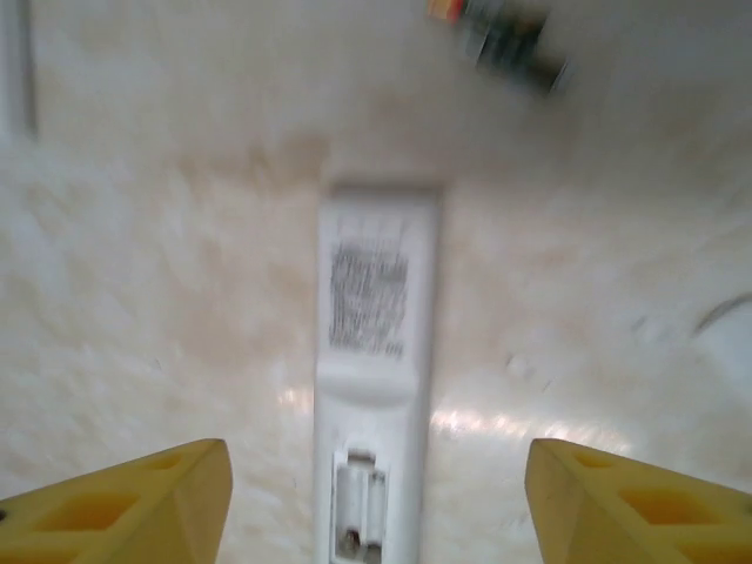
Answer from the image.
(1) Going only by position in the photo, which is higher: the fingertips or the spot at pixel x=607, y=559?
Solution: The fingertips.
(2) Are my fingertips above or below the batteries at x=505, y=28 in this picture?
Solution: Below.
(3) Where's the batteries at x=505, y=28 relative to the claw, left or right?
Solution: Right.
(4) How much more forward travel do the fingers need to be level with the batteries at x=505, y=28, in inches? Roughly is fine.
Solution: 5 in.
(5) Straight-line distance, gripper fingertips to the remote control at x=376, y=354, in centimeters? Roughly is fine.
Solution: 9 cm.
